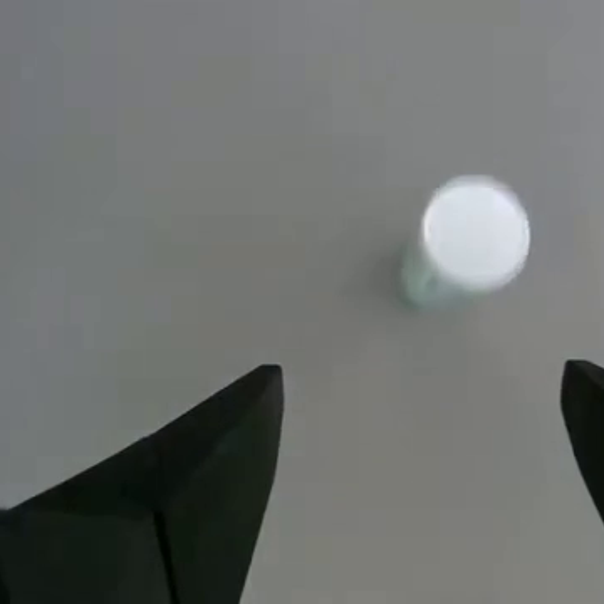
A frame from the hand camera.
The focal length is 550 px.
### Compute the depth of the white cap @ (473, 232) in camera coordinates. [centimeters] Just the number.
12.3

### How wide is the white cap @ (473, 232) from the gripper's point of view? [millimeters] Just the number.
25

